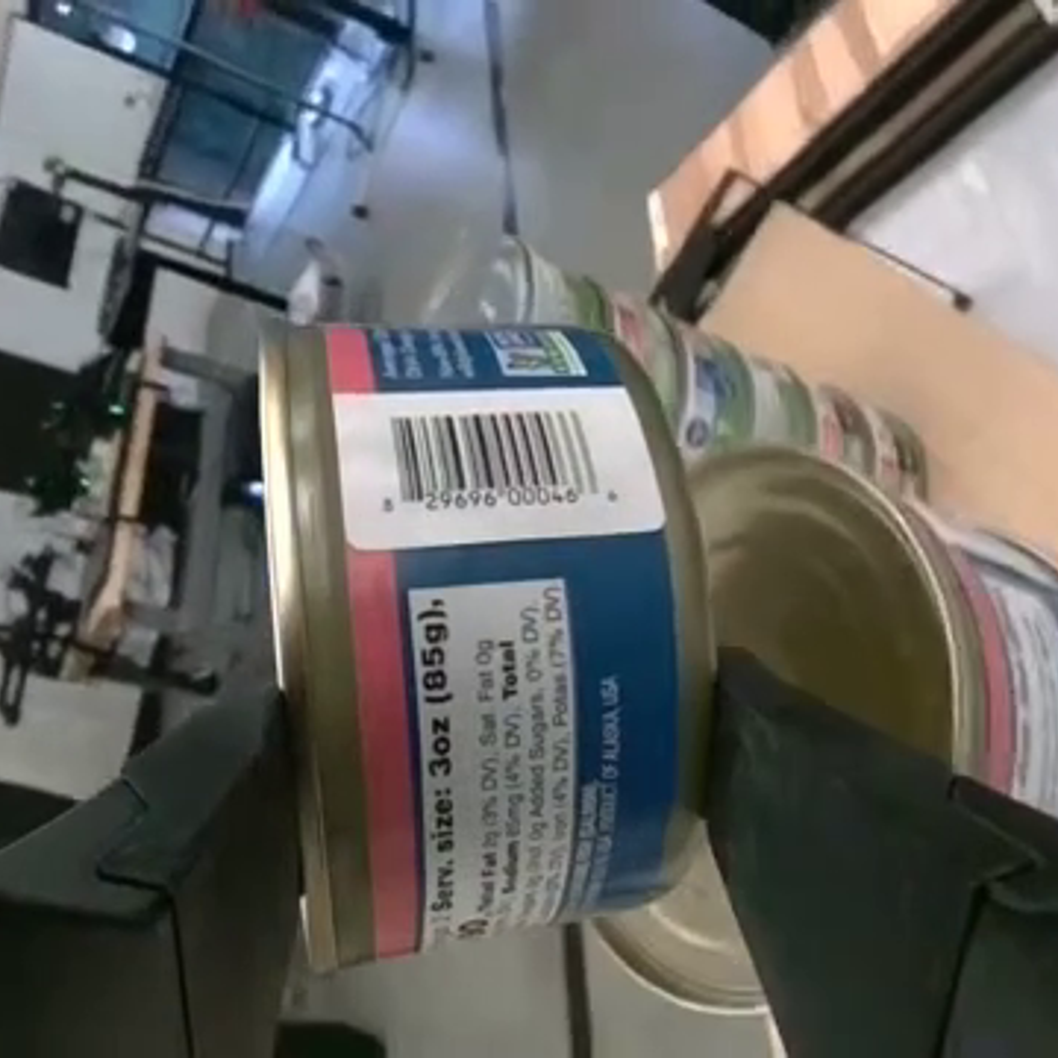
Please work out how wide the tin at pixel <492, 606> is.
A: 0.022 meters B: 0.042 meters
B
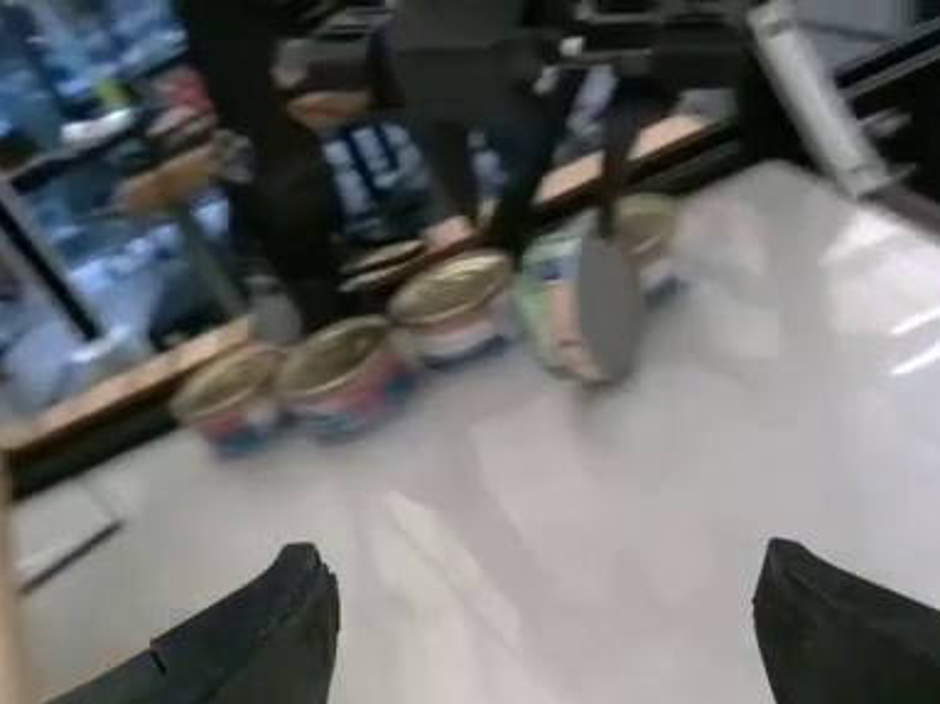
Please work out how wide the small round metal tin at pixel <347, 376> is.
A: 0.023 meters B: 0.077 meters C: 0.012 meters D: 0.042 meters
B
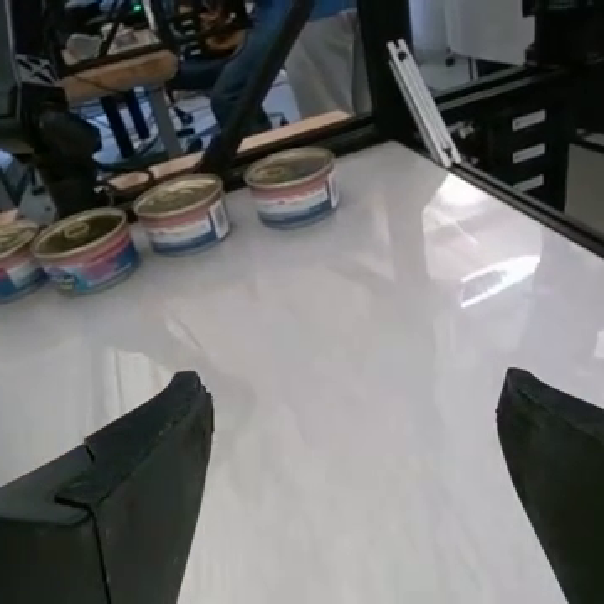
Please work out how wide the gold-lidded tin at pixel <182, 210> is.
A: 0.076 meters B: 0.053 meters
A
